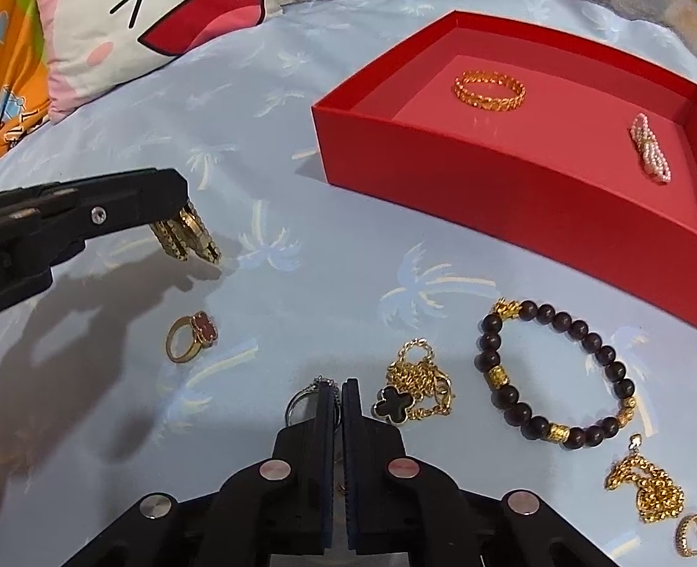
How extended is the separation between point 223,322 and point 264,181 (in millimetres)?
97

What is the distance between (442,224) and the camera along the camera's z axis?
0.182 m

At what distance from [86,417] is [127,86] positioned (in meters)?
0.468

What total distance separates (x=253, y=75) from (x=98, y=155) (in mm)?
168

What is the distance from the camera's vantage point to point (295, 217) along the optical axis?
7.65 inches

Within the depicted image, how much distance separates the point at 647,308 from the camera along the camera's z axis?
14.0cm

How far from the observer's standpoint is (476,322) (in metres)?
0.147

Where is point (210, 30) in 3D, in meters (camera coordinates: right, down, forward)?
(-0.184, -0.347, 0.414)

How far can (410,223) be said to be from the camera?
184 millimetres

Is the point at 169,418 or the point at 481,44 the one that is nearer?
the point at 169,418

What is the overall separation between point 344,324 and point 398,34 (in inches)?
13.84

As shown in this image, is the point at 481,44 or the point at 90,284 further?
the point at 481,44

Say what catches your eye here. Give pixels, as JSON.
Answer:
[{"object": "gold chain", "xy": [645, 487]}, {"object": "silver ring", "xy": [305, 401]}, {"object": "dark bead bracelet", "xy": [553, 373]}, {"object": "black clover necklace", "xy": [413, 388]}, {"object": "hoop earring", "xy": [693, 534]}, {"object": "red stone ring", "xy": [194, 336]}]

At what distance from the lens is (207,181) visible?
224 mm

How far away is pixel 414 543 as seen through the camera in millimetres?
62

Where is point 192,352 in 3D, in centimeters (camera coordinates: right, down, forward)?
(-6.5, 2.8, 14.8)

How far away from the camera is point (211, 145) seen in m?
0.253

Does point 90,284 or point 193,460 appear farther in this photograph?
point 90,284
